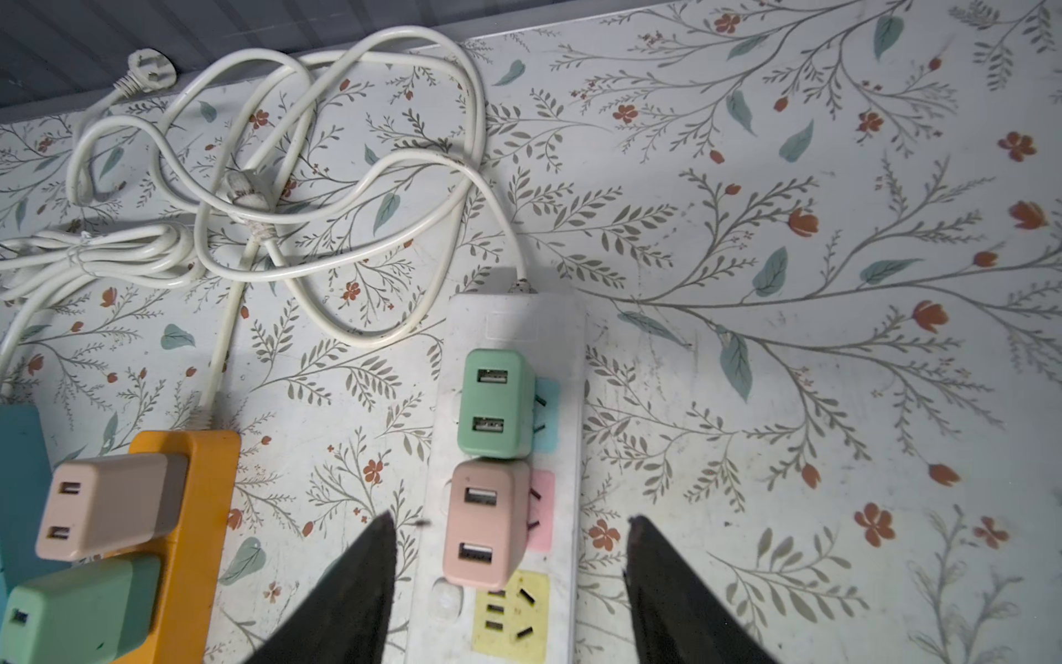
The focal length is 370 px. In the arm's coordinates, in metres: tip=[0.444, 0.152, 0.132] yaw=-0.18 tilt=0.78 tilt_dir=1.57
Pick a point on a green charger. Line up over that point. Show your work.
Green charger: at (494, 405)
Going straight down, the gripper lands at: (541, 493)
Error right in the image ≈ -0.014 m
Error up in the image ≈ 0.035 m
Image right, in the arm's axes = (cos(yaw), sin(yaw)) = (cos(-0.18), sin(-0.18)) = (0.984, -0.179)
Image up, in the arm's axes = (-sin(yaw), cos(yaw)) = (0.179, 0.984)
Move = error right × image right + error up × image up = -0.014 × (0.984, -0.179) + 0.035 × (0.179, 0.984) = (-0.008, 0.037) m
Target = tip + move = (0.444, 0.152) + (-0.008, 0.037) = (0.436, 0.189) m
Length of the move = √((-0.008)² + 0.037²) = 0.038 m
Lined up to begin with (within 0.02 m)? 0.038 ≥ 0.02, so no
